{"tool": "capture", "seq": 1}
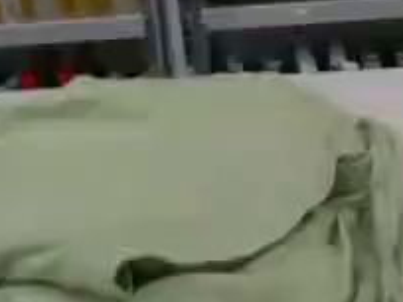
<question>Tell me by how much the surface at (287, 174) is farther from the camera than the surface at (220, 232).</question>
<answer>5.9 cm</answer>
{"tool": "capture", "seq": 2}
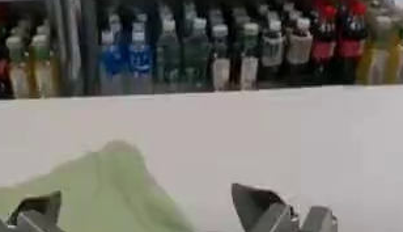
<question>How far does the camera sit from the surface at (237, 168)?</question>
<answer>33.4 cm</answer>
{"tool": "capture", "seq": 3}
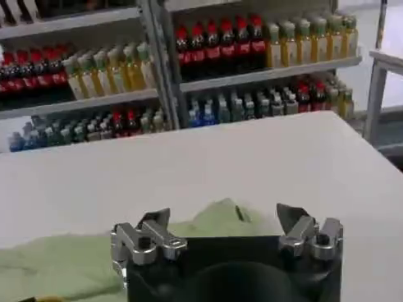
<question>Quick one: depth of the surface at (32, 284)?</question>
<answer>33.4 cm</answer>
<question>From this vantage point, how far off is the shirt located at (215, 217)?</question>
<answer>36.6 cm</answer>
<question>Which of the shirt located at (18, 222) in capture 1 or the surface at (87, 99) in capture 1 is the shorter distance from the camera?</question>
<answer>the shirt located at (18, 222) in capture 1</answer>
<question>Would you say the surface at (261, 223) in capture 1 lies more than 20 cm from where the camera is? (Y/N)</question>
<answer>Y</answer>
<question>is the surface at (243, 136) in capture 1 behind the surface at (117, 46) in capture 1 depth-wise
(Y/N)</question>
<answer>N</answer>
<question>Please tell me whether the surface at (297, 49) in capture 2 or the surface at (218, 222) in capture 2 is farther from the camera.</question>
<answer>the surface at (297, 49) in capture 2</answer>
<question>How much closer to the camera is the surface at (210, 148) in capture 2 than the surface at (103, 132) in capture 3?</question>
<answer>109.9 cm</answer>
